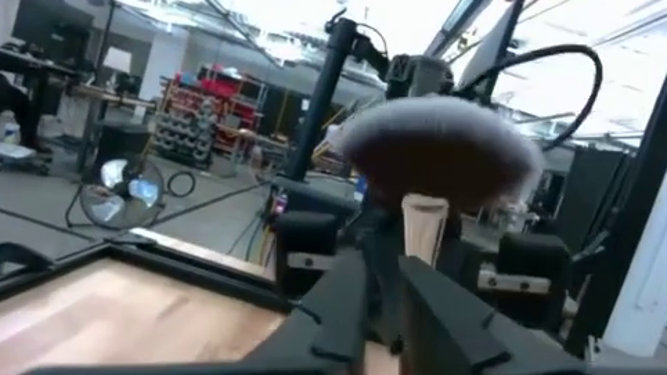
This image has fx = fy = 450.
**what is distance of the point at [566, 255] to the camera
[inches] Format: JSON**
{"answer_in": 10.8}

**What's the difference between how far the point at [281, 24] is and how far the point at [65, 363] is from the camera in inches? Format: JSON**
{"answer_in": 179.6}

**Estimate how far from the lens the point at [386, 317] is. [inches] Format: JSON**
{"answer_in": 9.7}

